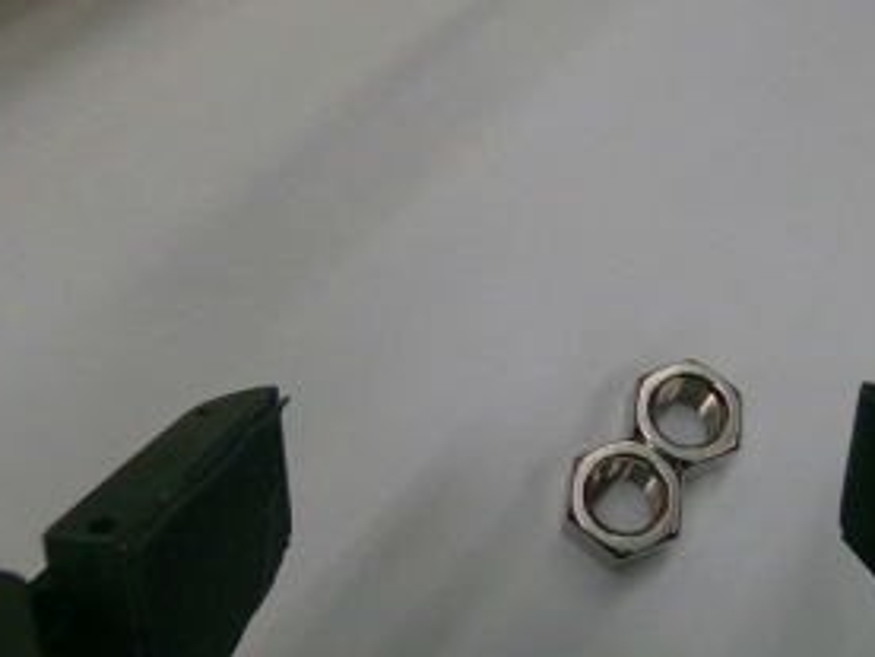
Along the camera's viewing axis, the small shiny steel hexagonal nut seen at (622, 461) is 13.4 centimeters out.
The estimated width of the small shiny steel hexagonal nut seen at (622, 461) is 2.0 centimeters.
